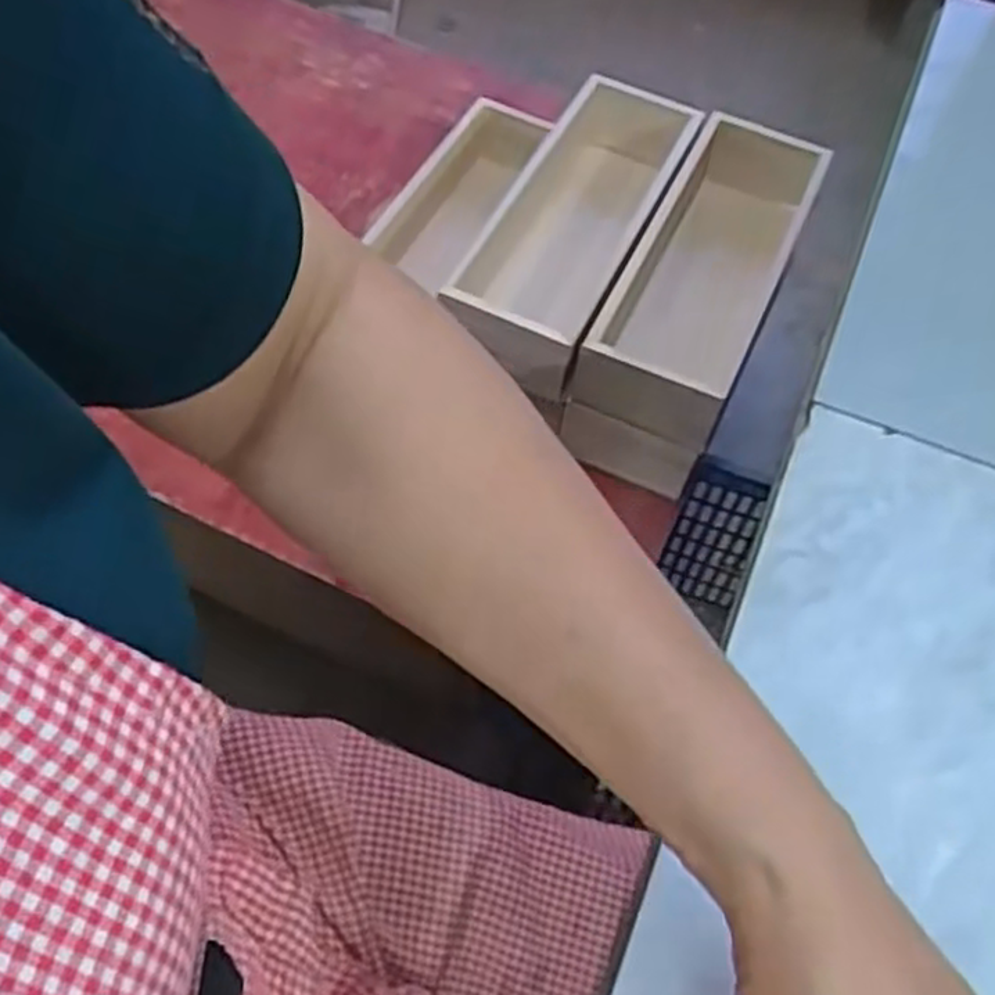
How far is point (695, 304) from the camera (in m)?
0.681
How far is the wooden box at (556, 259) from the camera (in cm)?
74.5
